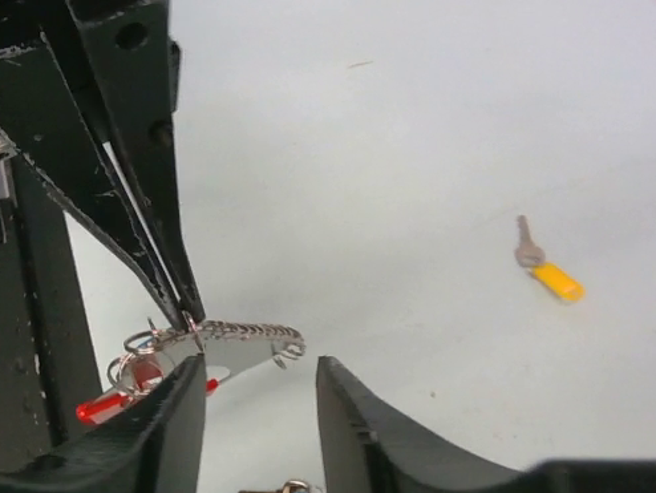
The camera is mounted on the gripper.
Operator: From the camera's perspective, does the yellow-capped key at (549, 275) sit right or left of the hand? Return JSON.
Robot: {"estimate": "right"}
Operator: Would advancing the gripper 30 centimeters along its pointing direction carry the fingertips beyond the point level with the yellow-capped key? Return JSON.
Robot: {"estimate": true}
